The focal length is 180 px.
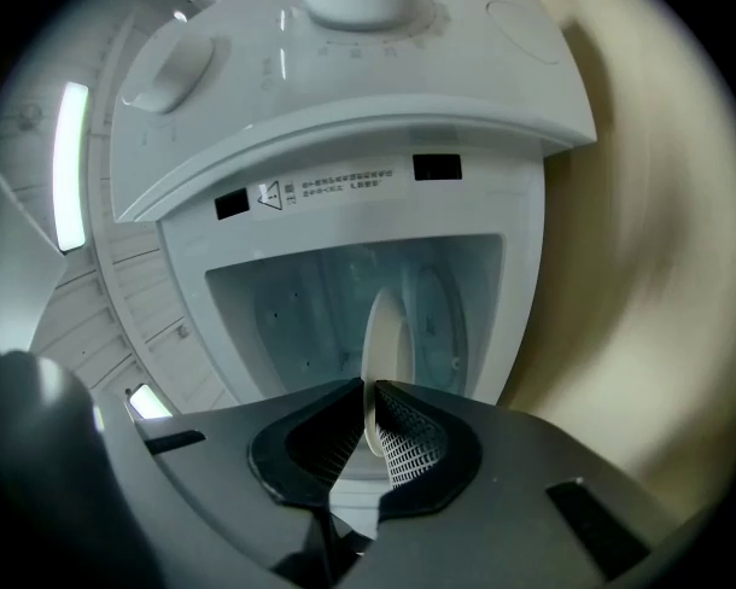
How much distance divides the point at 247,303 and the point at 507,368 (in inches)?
8.76

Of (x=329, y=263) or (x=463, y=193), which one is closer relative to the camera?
(x=463, y=193)

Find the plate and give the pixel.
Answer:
(383, 343)

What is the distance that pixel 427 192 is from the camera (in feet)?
0.261

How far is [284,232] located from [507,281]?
13.3 cm

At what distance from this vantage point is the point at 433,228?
0.087 meters

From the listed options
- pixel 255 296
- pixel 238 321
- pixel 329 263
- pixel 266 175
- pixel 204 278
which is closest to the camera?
pixel 266 175

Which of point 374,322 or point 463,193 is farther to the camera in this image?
point 374,322

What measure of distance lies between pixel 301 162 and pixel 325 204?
0.024 meters

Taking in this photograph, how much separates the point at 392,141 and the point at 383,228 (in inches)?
1.66

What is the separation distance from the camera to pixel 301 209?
81 mm

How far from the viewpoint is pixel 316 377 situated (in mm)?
301

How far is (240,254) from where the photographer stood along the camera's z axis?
88mm

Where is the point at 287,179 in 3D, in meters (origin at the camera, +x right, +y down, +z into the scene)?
(-0.039, -0.055, 0.074)

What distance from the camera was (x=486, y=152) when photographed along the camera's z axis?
0.224 ft

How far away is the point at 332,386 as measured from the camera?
9.2 centimetres

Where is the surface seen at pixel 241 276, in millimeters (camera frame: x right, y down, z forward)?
(-103, -14, 132)

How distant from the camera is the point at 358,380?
0.102 metres
